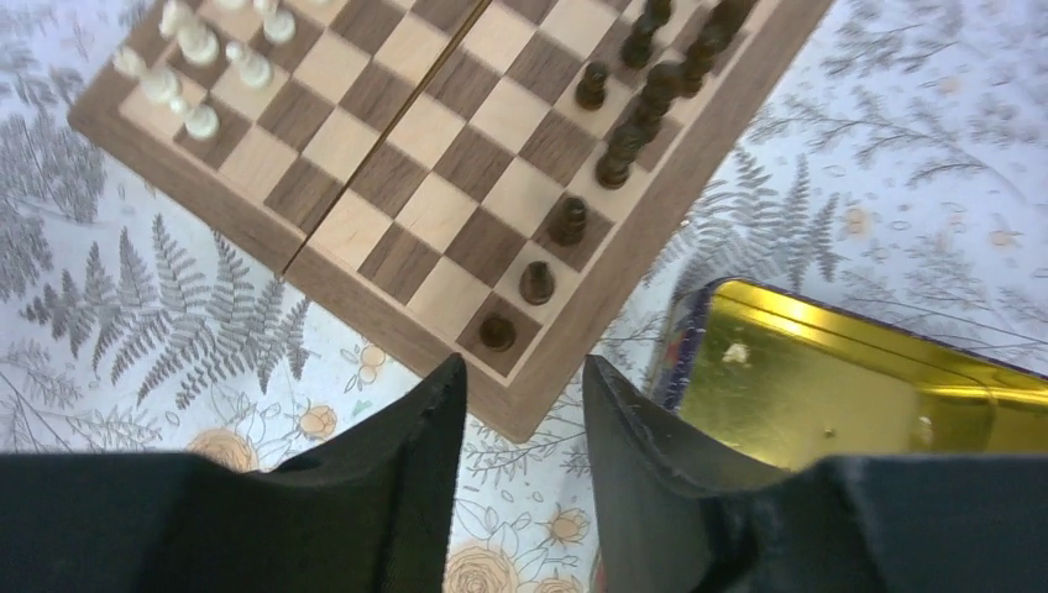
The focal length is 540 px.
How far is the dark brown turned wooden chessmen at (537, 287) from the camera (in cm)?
23.9
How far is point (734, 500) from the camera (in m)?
0.042
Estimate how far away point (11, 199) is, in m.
0.291
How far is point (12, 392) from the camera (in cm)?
28.0
